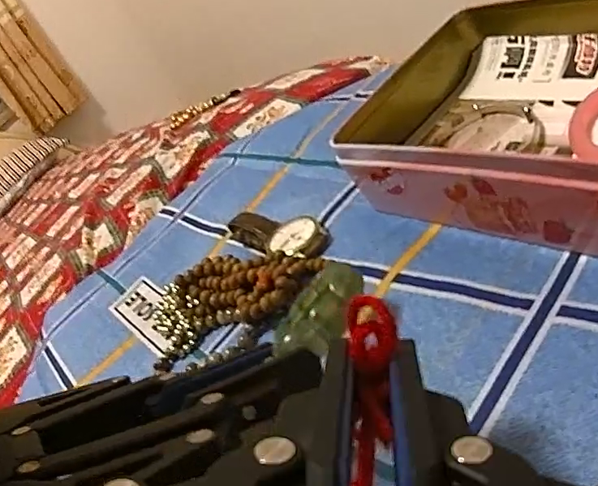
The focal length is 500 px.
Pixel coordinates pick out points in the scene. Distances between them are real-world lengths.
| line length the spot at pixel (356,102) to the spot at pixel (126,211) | 29.9 cm |
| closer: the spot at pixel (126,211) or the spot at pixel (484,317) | The spot at pixel (484,317) |
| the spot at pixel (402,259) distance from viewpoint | 23.4 cm |
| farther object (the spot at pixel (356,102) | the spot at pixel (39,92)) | The spot at pixel (39,92) |
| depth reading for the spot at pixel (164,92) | 247.8 cm |
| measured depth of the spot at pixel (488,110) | 27.5 cm |
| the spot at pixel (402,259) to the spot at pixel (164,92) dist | 250.1 cm |
